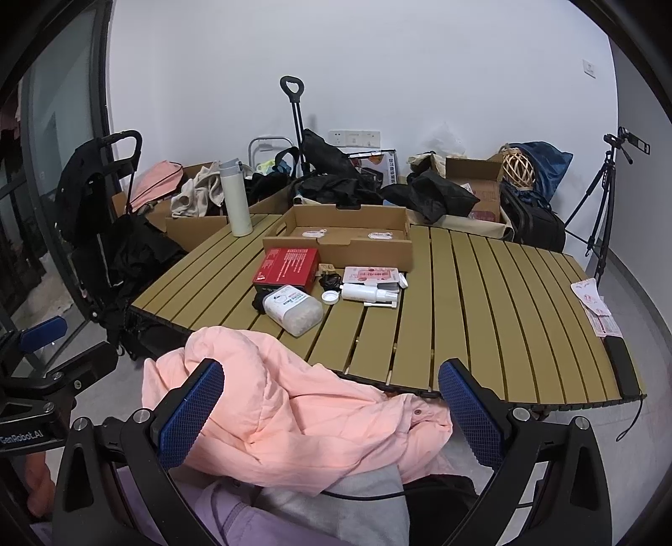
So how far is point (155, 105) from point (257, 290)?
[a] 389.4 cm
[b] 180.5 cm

[b]

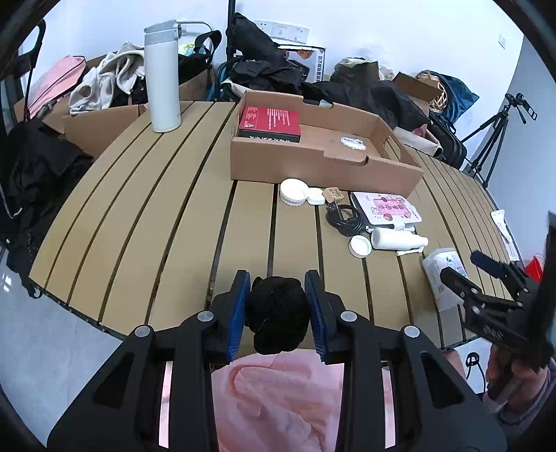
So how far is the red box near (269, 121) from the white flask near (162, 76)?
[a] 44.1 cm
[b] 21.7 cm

[b]

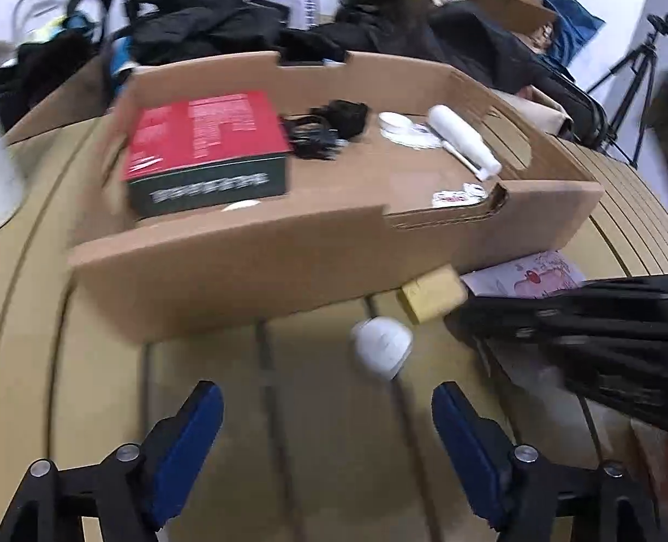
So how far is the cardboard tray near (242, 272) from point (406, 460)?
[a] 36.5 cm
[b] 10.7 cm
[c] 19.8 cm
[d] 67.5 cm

[b]

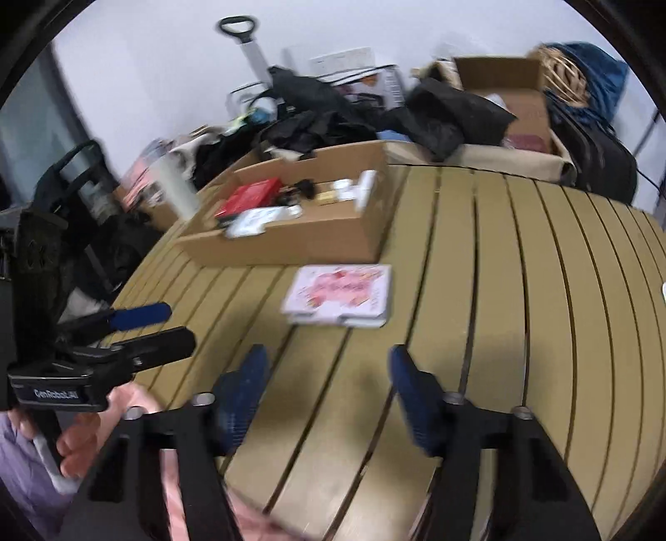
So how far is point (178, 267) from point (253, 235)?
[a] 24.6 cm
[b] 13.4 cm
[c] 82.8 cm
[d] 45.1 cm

[a]

